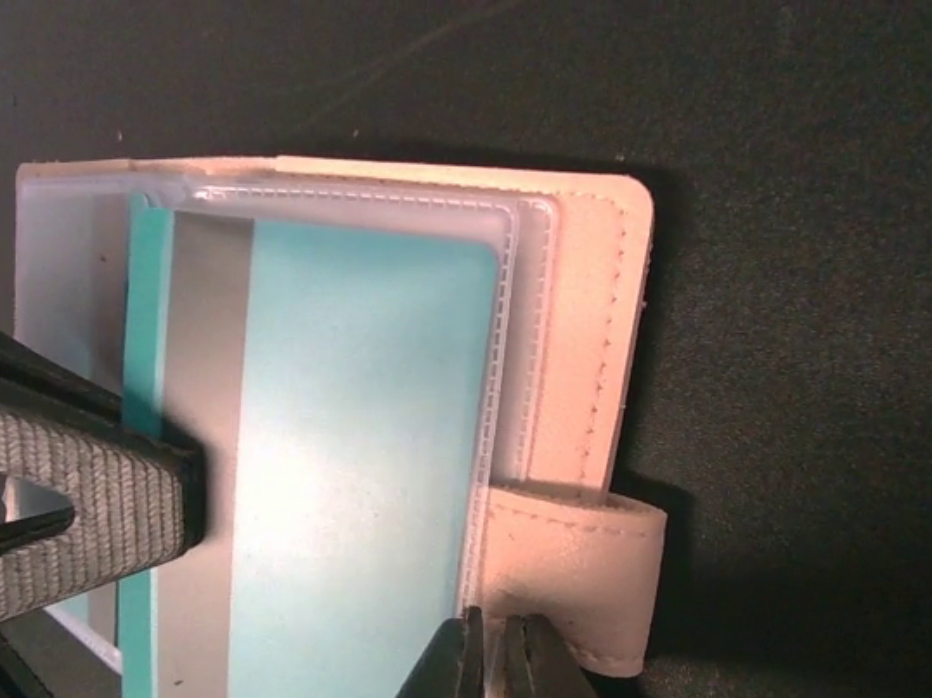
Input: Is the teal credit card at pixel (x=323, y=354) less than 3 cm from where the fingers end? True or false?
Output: false
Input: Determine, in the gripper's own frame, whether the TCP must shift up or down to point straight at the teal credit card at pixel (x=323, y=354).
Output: up
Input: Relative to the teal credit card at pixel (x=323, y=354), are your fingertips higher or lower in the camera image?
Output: lower
